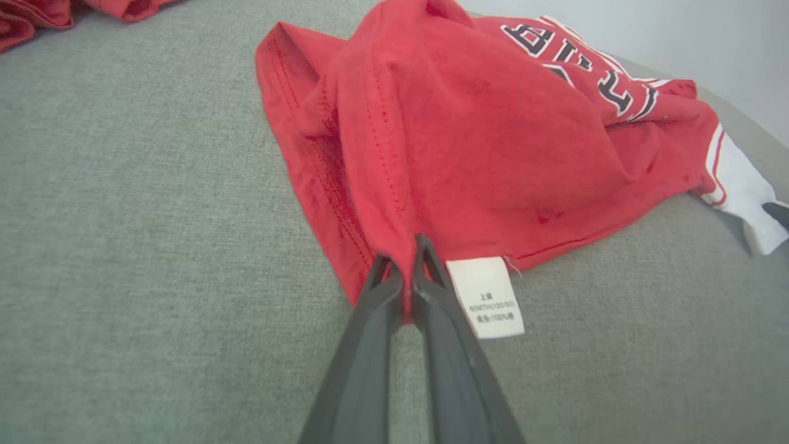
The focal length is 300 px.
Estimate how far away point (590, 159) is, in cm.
15.2
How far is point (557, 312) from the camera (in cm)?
13.4
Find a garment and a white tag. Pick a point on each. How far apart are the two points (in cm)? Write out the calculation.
Garment: at (472, 133), depth: about 13.4 cm
White tag: at (481, 276), depth: about 13.0 cm
Difference across the image: about 6.4 cm
Depth difference = 13.4 - 13.0 = 0.4 cm
Straight-line distance = sqrt(difference across the image^2 + depth difference^2) = sqrt(6.4^2 + 0.4^2) = 6.4 cm
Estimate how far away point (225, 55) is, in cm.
16.7
